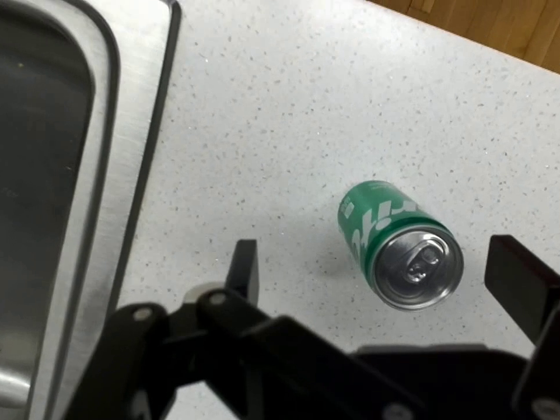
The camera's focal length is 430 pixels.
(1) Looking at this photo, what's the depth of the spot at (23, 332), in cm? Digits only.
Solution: 49.5
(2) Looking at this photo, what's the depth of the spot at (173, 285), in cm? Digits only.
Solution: 35.1
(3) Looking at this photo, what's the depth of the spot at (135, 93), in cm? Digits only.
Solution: 31.0
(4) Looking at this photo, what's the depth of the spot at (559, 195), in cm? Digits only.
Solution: 34.8
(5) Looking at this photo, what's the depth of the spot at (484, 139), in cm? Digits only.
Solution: 33.4
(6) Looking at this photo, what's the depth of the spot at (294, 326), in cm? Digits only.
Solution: 9.6
